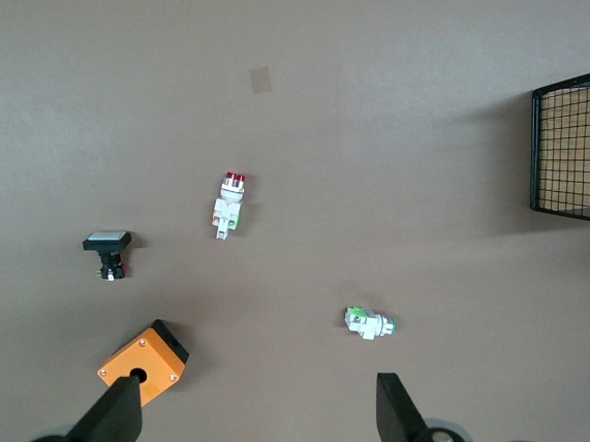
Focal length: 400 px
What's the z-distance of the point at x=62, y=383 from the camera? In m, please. 0.551 m.
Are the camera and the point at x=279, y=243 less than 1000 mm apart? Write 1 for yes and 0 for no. 1
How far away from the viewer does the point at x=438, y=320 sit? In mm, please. The depth is 563 mm.
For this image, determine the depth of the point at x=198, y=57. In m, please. Close to 0.493 m.
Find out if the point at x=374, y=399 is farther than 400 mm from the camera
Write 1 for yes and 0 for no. 1
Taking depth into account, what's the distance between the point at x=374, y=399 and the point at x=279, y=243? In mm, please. It comes to 272 mm.
